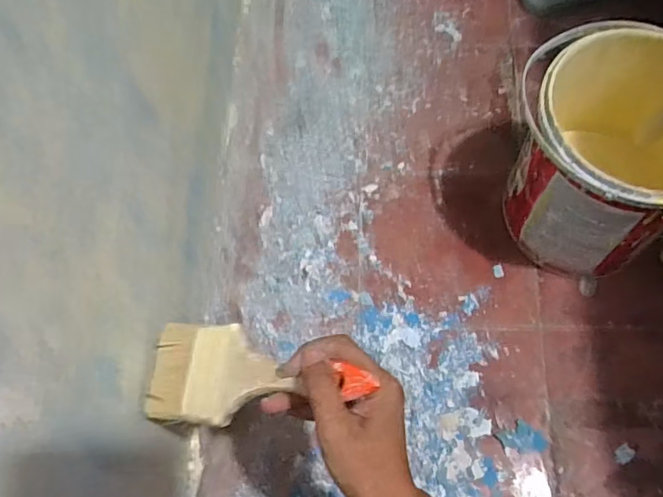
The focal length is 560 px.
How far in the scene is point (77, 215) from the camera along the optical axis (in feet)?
1.25

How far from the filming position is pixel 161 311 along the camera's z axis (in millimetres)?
498

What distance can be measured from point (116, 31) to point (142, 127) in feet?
0.23

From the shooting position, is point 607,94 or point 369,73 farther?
point 369,73

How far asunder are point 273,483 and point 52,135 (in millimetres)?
361

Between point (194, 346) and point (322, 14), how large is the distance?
0.53m

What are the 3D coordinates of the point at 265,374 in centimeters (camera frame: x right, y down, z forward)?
(-4.4, 8.8, 38.3)

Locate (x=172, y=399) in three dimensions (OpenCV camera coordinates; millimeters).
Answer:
(-118, 116, 428)

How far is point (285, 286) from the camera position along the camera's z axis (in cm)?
62.2

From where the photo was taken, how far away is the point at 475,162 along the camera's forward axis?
0.68 m

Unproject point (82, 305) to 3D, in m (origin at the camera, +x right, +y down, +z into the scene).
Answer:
(-0.158, 0.039, 0.377)

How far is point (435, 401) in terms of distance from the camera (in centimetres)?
55.4

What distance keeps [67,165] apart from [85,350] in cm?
11.8

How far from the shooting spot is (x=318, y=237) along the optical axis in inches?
25.51

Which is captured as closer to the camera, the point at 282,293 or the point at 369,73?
the point at 282,293

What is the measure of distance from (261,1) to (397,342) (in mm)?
503

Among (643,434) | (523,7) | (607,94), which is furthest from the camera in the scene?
(523,7)

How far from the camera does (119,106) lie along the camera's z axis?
43.9 cm

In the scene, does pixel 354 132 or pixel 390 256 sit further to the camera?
pixel 354 132

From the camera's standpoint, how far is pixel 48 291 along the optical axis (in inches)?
13.56

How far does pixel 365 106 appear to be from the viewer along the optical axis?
725 mm

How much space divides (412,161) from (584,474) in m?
0.40

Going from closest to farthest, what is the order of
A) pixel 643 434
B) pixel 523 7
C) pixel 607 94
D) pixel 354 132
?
pixel 643 434 → pixel 607 94 → pixel 354 132 → pixel 523 7
